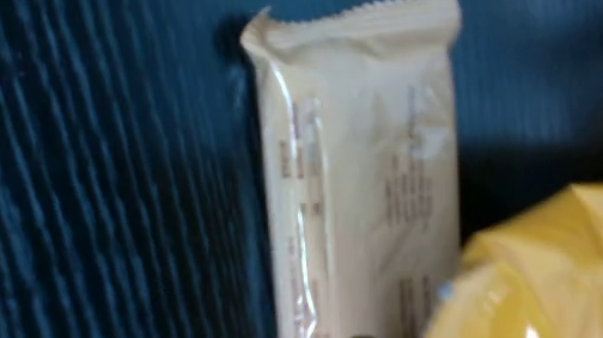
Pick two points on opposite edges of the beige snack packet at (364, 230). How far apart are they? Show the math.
Physical span ≈ 5.5 cm
Edge pixels: (271, 240), (459, 220)
Span in the image = √((459 - 271)² + (240 - 220)²) = 189 px
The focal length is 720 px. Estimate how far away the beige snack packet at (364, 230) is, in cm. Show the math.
Distance = focal length · physical span / span in the image = 720 · 5.5 / 189 = 21.0 cm
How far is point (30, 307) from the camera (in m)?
0.173
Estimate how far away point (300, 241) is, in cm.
19.3
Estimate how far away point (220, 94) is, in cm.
18.5
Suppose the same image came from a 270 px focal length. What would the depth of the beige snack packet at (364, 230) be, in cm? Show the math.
Distance = focal length · physical span / span in the image = 270 · 5.5 / 189 = 7.9 cm
